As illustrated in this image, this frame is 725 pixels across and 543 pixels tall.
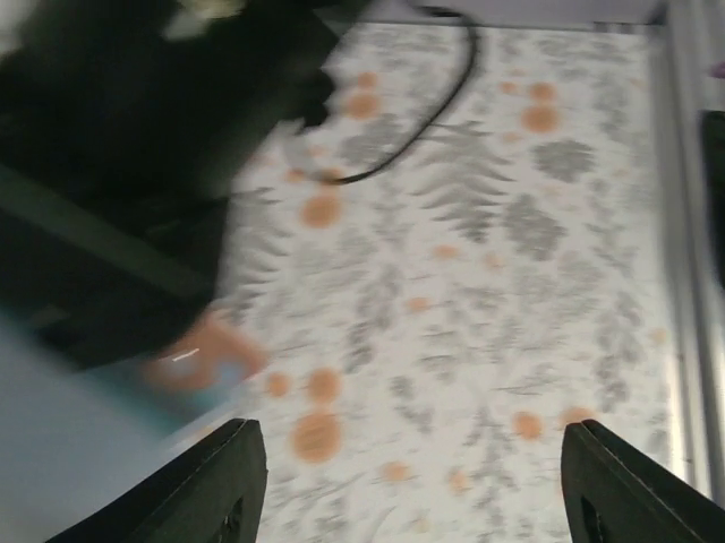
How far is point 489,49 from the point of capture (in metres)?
0.57

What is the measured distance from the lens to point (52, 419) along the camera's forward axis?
16.2 cm

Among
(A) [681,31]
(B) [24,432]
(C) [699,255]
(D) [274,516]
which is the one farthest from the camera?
(A) [681,31]

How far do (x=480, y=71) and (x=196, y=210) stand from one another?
20.25 inches

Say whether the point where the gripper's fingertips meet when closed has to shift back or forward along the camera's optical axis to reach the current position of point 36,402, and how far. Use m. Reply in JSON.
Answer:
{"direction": "forward", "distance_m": 0.061}

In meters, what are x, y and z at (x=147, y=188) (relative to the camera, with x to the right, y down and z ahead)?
(-0.044, -0.017, 0.104)

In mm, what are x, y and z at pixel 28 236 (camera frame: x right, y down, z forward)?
(-57, -6, 89)

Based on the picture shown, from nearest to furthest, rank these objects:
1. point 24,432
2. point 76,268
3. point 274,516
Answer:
point 76,268 < point 24,432 < point 274,516

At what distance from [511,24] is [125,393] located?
1.972 ft

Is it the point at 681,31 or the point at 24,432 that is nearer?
the point at 24,432

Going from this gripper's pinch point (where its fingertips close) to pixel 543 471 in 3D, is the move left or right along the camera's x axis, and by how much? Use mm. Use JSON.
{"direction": "right", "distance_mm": 122}

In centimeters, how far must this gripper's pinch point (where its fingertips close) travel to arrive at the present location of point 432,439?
29.5

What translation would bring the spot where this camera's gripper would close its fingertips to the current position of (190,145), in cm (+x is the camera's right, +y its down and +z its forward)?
(-4.5, -6.0, 0.9)

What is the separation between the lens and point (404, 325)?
419 millimetres

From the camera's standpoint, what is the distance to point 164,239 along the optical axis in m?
0.10

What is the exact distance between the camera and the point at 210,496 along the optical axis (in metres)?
0.07

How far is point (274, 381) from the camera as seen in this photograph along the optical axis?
414 mm

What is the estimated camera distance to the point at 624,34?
54.7 centimetres

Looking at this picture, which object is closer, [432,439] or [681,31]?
[432,439]

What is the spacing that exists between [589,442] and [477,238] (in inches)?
14.96

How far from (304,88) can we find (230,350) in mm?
86

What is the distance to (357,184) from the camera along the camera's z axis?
1.636 ft

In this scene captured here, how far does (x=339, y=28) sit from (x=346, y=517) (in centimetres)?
34.0

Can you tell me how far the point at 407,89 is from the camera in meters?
0.55

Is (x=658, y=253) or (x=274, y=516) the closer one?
(x=274, y=516)

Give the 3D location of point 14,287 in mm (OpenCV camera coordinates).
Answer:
(-69, 3, 103)
